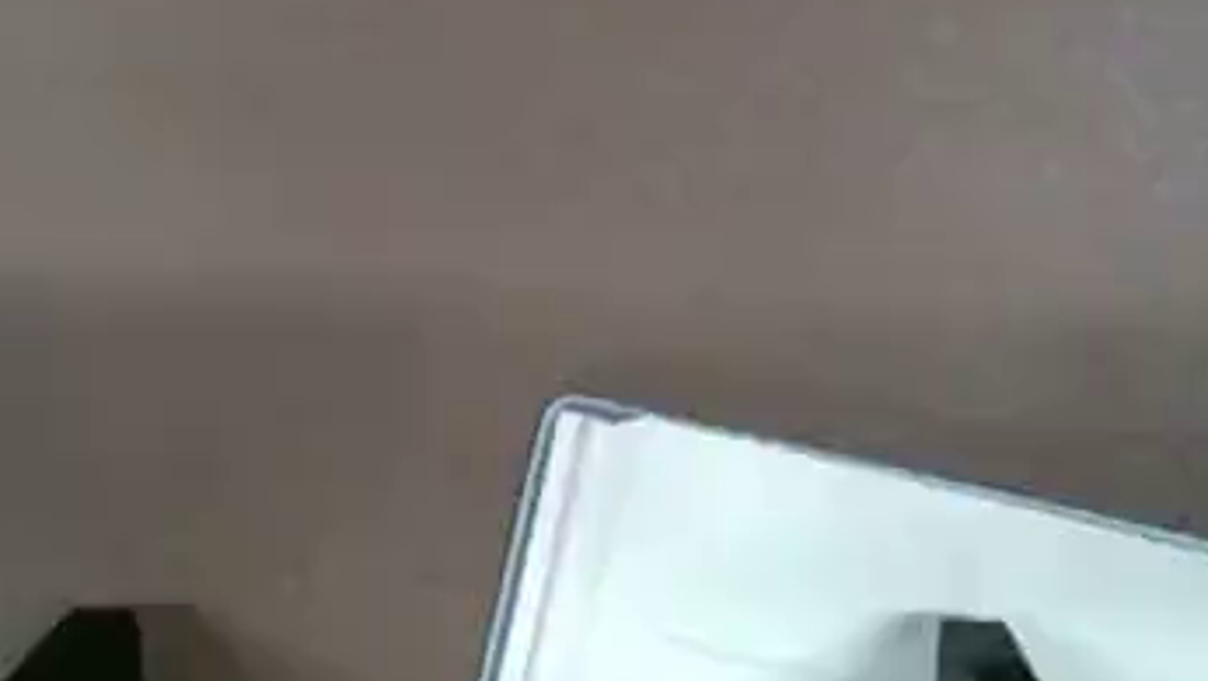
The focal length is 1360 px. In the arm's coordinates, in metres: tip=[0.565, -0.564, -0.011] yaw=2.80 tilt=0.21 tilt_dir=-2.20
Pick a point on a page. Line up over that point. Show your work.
Page: at (752, 661)
Where the gripper would land: (545, 633)
Offset right in the picture ~ 0.022 m
Offset up in the picture ~ 0.001 m
Picture right, in the arm's axes = (cos(yaw), sin(yaw)) = (cos(2.80), sin(2.80)) = (-0.942, 0.335)
Picture up, in the arm's axes = (-sin(yaw), cos(yaw)) = (-0.335, -0.942)
Move = offset right * picture right + offset up * picture up = 0.022 * (-0.942, 0.335) + 0.001 * (-0.335, -0.942) = (-0.021, 0.006) m
Target = tip + move = (0.565, -0.564) + (-0.021, 0.006) = (0.544, -0.558) m
Distance to move = sqrt((-0.021)**2 + 0.006**2) = 0.022 m
Lined up before moving (within 0.02 m)? 0.022 >= 0.02, so no
